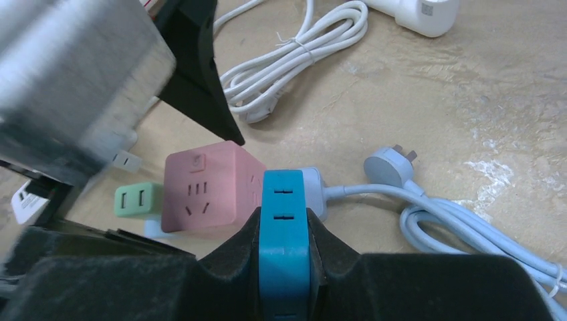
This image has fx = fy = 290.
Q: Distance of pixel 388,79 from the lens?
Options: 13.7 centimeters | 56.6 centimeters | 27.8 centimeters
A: 27.8 centimeters
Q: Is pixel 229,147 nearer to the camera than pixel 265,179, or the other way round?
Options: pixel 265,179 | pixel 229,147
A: pixel 265,179
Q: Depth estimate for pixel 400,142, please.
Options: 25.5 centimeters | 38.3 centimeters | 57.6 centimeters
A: 25.5 centimeters
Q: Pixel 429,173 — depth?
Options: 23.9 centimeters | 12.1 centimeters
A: 23.9 centimeters
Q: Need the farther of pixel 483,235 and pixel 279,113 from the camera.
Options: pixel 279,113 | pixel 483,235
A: pixel 279,113
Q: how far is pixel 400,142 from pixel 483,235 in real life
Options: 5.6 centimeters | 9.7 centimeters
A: 9.7 centimeters
